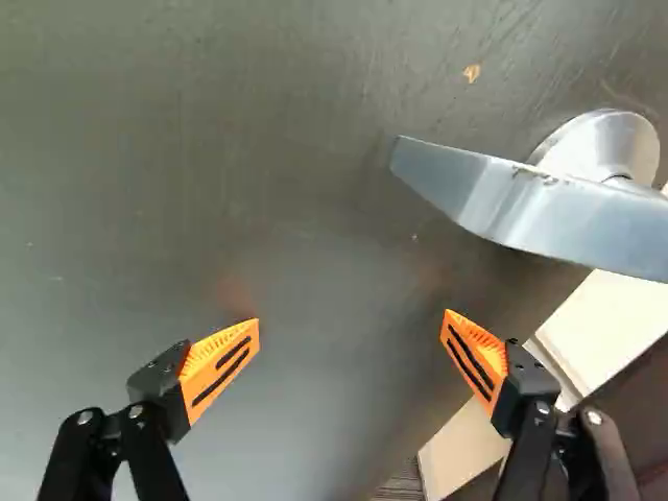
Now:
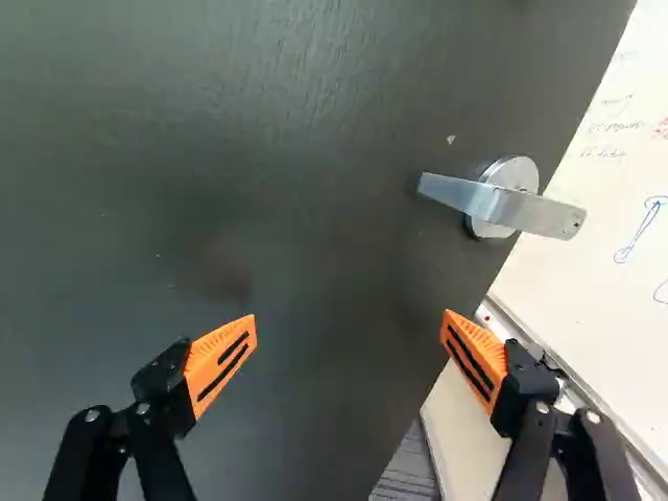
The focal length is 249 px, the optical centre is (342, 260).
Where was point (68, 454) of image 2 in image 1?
on the gripper
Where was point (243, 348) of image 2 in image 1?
on the gripper
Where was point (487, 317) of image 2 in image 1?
hidden
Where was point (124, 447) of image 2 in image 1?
on the gripper
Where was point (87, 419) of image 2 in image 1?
on the gripper
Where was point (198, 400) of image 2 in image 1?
on the gripper
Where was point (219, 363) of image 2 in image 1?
on the gripper
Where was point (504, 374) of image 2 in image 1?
on the gripper
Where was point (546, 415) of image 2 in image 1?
on the gripper
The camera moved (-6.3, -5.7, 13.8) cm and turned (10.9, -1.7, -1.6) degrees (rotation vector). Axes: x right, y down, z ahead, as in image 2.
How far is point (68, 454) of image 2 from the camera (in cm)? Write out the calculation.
Match in image 1: it moves with the camera, so can't triangulate
Depth by eye ≈ 8.2 cm
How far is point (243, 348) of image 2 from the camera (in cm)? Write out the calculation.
Match in image 1: it moves with the camera, so can't triangulate
Depth by eye ≈ 16.7 cm
